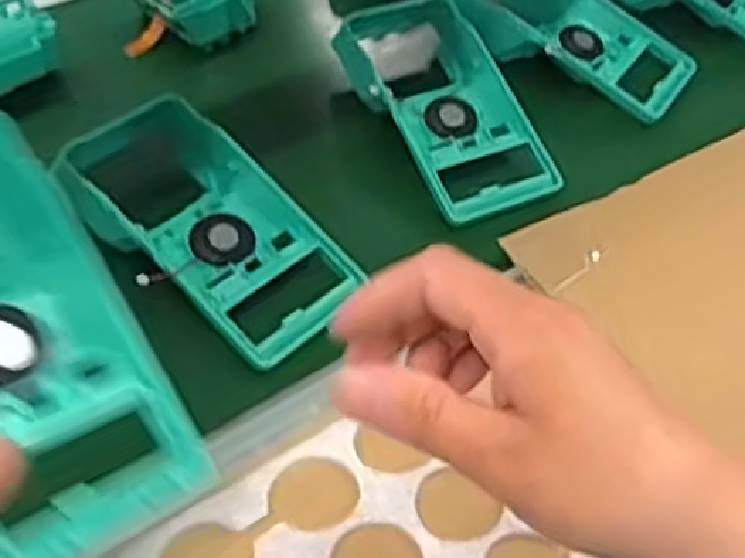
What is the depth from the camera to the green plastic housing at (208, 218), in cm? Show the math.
Edge pixels: (104, 126), (314, 339)
Real size parallel to the image plane ≈ 16.4 cm
Size in pixels = √((314 - 104)² + (339 - 126)²) = 299 px
Focal length ≈ 980 px
Distance = focal length × real size / size in pixels = 980 × 16.4 / 299 = 53.8 cm
